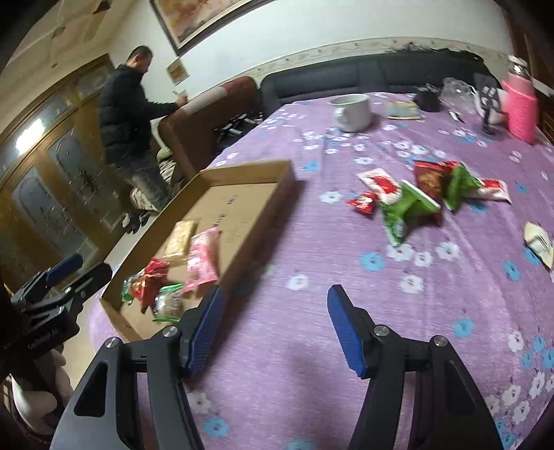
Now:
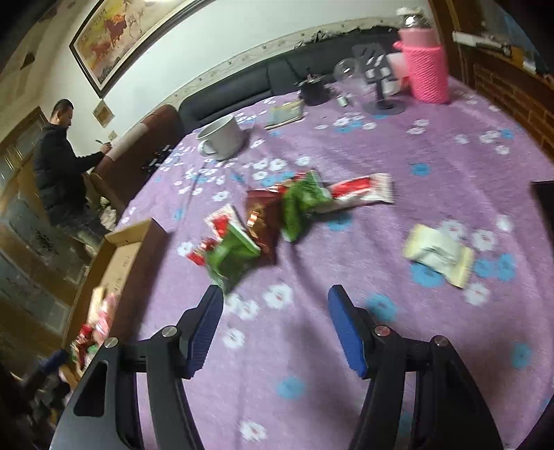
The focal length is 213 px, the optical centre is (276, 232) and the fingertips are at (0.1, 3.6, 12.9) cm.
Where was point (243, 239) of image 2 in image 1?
[422, 197]
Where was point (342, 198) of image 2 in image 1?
[482, 189]
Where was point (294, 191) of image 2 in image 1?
[460, 172]
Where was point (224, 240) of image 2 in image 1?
[403, 194]
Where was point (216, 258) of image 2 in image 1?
[401, 207]
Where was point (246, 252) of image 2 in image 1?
[426, 208]
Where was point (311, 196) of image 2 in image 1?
[470, 179]
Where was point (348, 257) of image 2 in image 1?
[490, 233]
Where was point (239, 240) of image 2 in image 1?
[416, 197]
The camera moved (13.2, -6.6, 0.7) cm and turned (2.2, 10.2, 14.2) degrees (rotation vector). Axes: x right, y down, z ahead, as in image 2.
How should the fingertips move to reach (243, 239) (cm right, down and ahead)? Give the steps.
Match in image 1: (422, 197)
Lens distortion: too large to triangulate
Depth ≈ 19.0 cm
Right of the camera = (x − centre x) × depth ÷ focal length = (243 − 276) × 19.0 ÷ 213 = -2.9 cm
Down from the camera = (y − centre y) × depth ÷ focal length = (239 − 232) × 19.0 ÷ 213 = 0.6 cm
Offset = (right, down, depth) − fingertips = (-2.9, 0.6, 19.0) − (0.1, 3.6, 12.9) = (-3.0, -3.0, 6.1) cm
Between the fingers? no
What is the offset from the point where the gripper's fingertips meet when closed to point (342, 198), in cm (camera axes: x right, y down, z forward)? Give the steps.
Match in image 1: (482, 189)
Lens distortion: too large to triangulate
Depth ≈ 19.3 cm
Right of the camera ≈ 6.3 cm
Down from the camera ≈ -3.3 cm
Offset = (right, down, depth) − fingertips = (6.3, -3.3, 19.3) − (0.1, 3.6, 12.9) = (6.2, -6.9, 6.4) cm
Between the fingers? no
